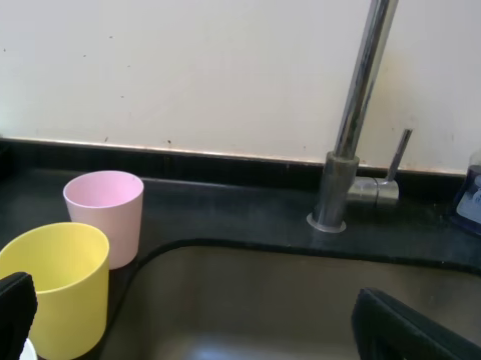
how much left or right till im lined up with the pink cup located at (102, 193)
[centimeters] 10.1 cm to the left
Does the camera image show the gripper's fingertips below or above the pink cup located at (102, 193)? below
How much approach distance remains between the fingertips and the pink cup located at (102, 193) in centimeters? approximately 22.8 cm
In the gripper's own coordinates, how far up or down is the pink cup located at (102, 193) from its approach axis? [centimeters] 9.7 cm down
